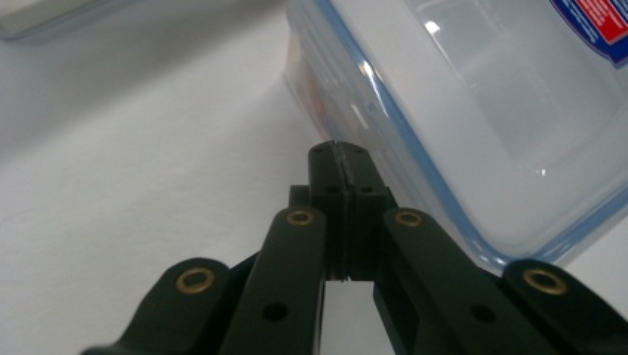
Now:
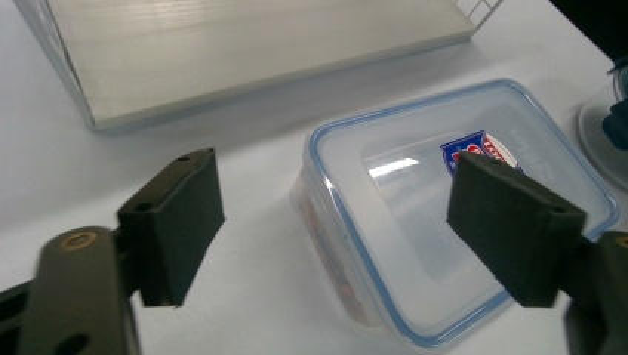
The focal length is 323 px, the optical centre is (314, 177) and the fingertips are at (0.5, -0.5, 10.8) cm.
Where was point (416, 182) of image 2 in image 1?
[496, 20]
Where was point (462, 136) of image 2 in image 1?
out of view
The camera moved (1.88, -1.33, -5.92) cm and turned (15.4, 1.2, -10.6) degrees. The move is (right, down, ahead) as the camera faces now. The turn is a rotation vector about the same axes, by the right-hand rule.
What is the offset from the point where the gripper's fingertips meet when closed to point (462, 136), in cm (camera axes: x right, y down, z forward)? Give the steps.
Same point in image 1: out of view, so can't triangulate
Estimated depth: about 20.0 cm
Right of the camera = (x - centre x) * depth / focal length = (462 - 314) * 20.0 / 323 = 9.2 cm
Down from the camera = (y - centre y) * depth / focal length = (136 - 177) * 20.0 / 323 = -2.5 cm
Offset = (right, down, depth) - fingertips = (9.2, -2.5, 20.0) - (0.5, -0.5, 10.8) = (8.7, -2.0, 9.2) cm
Between the fingers? no
